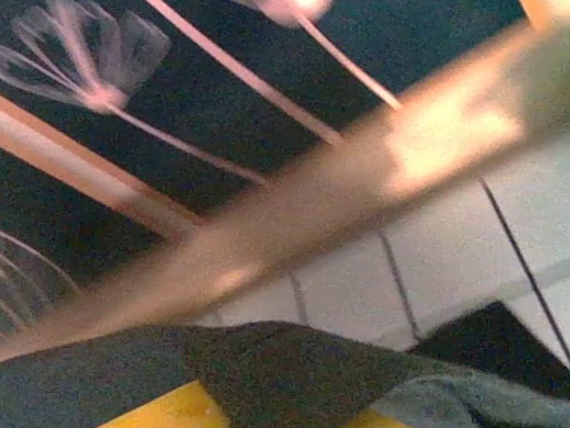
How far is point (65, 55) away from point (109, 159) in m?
0.105

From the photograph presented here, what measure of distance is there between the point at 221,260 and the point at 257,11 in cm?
28.4

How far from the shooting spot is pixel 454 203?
53.9 centimetres

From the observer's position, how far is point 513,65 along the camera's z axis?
45.8cm

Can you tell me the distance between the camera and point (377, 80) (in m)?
0.446

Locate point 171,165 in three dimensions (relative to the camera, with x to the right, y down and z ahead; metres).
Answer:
(-0.093, -0.040, 0.481)

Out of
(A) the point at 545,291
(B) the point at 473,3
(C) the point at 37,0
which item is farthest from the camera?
(A) the point at 545,291

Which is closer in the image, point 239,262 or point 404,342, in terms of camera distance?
point 404,342

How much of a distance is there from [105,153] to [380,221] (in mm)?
263

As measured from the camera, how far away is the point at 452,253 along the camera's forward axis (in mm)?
520

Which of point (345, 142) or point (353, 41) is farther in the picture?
point (345, 142)

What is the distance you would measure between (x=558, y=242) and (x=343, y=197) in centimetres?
17.7

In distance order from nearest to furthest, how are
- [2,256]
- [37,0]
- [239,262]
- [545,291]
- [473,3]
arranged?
[37,0] < [473,3] < [545,291] < [2,256] < [239,262]

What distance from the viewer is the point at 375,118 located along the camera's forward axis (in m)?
0.479

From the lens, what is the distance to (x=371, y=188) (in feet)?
1.793

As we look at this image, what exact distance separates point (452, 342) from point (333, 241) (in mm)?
152

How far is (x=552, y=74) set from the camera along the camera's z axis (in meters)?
0.472

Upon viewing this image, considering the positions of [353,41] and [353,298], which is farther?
[353,298]

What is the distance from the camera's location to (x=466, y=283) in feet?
1.650

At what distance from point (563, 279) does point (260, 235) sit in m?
0.256

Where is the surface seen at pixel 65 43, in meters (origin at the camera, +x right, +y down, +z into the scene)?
(-0.141, -0.110, 0.369)

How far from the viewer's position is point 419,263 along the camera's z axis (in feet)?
1.751

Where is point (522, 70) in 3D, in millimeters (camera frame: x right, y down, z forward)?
(180, -109, 464)
